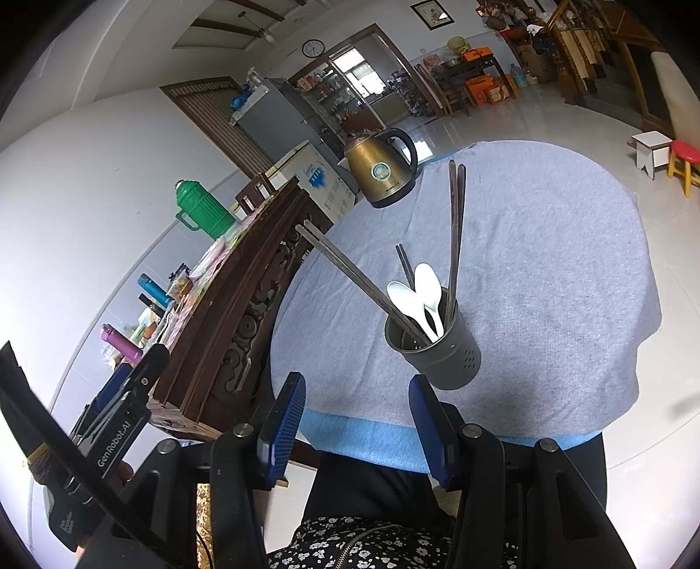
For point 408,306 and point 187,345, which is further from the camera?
point 187,345

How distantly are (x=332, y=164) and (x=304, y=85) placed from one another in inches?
94.21

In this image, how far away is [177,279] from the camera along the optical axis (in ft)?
2.666

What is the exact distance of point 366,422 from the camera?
337 millimetres

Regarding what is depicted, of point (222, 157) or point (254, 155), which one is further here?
point (254, 155)

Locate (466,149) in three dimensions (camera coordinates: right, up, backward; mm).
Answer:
(357, 501, -681)

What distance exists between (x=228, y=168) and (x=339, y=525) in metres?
2.809

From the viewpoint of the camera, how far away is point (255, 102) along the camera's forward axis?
2232 millimetres

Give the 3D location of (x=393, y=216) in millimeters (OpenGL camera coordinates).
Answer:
(108, 238, -666)

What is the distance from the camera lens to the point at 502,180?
0.479m

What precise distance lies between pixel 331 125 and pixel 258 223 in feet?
10.946

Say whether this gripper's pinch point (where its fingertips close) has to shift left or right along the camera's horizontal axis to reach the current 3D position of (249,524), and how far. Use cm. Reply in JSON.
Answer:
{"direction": "left", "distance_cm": 2.5}

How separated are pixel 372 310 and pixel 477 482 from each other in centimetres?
43.0

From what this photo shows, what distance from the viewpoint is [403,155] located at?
2.334 feet

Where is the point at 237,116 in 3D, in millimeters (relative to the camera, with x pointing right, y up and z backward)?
(-1363, 2269, -2359)

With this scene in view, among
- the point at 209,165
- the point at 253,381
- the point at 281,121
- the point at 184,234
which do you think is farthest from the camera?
the point at 281,121

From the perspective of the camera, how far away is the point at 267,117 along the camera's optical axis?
94.15 inches

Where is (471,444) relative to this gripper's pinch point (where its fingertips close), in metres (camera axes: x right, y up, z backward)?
(0.036, -0.006, 0.059)

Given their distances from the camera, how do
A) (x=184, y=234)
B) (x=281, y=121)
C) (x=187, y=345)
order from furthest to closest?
(x=281, y=121)
(x=184, y=234)
(x=187, y=345)

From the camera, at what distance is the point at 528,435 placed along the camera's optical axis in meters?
0.203

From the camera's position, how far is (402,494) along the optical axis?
33.1 centimetres

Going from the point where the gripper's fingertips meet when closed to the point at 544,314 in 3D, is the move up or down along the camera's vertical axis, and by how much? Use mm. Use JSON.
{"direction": "up", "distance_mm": 29}

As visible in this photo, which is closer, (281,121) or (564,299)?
(564,299)

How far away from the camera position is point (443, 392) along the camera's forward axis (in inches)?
11.71

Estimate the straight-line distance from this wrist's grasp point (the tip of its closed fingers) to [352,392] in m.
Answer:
0.271

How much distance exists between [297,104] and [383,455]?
3.438 metres

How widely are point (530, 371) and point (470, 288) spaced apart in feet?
0.537
